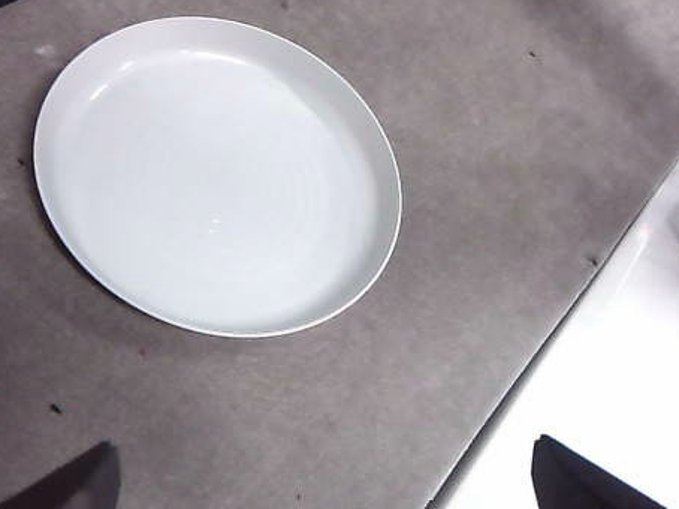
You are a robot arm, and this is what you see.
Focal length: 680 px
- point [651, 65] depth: 0.542 meters.
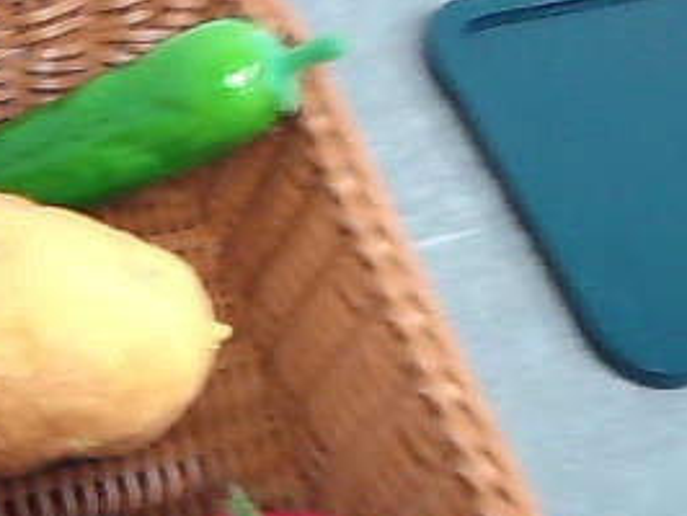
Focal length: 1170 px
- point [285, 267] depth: 0.313 meters.
